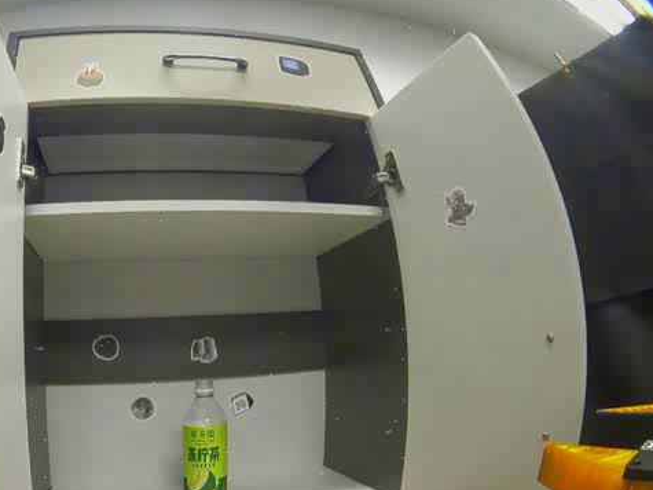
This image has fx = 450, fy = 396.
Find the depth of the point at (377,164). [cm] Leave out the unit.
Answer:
60.6
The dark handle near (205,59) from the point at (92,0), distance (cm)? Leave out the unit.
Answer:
152.0
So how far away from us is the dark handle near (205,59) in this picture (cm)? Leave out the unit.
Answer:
51.0
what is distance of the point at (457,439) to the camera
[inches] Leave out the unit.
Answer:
17.7
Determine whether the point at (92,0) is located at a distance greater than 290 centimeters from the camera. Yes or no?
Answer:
No.
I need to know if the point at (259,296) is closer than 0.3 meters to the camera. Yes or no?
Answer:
No.
